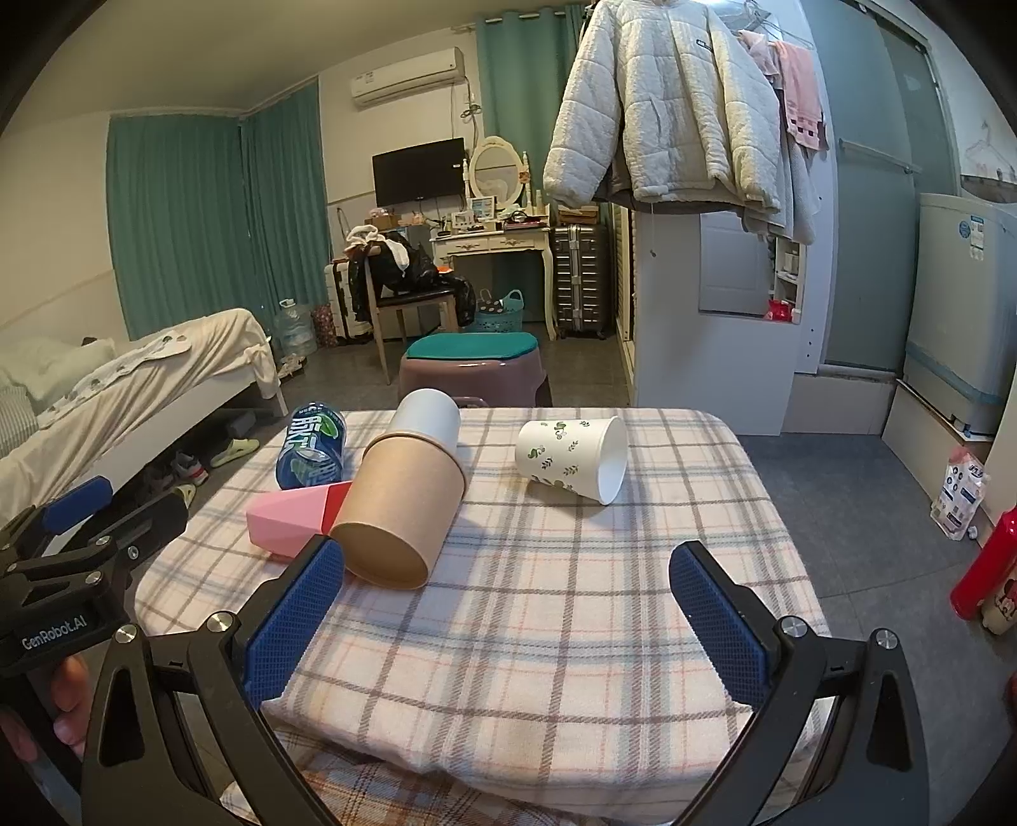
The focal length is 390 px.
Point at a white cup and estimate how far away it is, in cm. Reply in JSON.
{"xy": [573, 454], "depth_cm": 30.3}
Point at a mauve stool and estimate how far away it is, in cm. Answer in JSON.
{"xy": [482, 368], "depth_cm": 80.5}
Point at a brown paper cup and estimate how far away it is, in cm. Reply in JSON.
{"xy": [407, 488], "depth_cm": 25.2}
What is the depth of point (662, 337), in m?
1.19
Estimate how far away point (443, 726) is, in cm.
16.7
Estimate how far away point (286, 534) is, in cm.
25.6
